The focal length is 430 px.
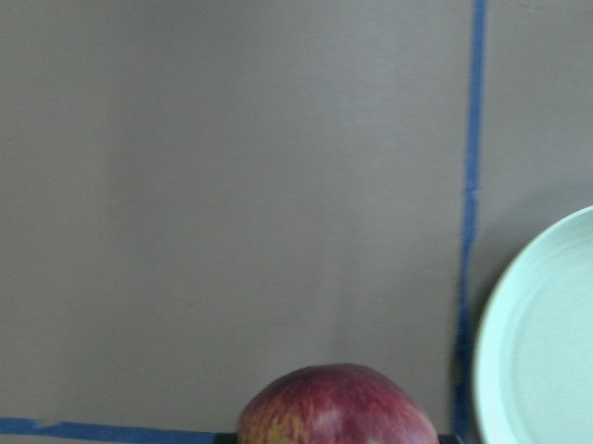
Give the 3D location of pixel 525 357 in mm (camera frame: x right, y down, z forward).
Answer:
(151, 91, 283)

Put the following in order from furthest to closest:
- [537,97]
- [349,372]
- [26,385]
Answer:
[537,97] → [26,385] → [349,372]

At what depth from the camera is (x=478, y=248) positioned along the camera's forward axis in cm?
30.2

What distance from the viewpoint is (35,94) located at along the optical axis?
0.304 metres

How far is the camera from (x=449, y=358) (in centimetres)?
29.0

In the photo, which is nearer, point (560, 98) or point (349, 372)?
point (349, 372)

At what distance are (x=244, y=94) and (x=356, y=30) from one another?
9.8 cm

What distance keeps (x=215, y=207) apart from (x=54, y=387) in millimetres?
156

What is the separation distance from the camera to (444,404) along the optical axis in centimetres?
28.6

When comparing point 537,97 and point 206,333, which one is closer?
point 206,333

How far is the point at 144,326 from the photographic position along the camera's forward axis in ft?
0.936

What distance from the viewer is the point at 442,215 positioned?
0.998ft

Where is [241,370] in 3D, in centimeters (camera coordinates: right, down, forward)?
(-3.7, 10.0, 28.4)

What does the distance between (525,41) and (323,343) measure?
0.899 ft

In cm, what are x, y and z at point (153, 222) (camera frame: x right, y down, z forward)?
(-9.9, 0.1, 29.5)

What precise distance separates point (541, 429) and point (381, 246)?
15.6 centimetres

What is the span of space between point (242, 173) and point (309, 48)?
0.107 metres

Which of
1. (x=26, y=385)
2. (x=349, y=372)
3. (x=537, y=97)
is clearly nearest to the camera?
(x=349, y=372)

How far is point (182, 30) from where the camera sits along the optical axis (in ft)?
1.036

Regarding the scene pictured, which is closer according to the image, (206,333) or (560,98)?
(206,333)

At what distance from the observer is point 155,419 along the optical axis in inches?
10.91

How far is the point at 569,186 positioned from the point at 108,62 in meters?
0.346

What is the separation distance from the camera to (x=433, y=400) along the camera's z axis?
28.6 cm
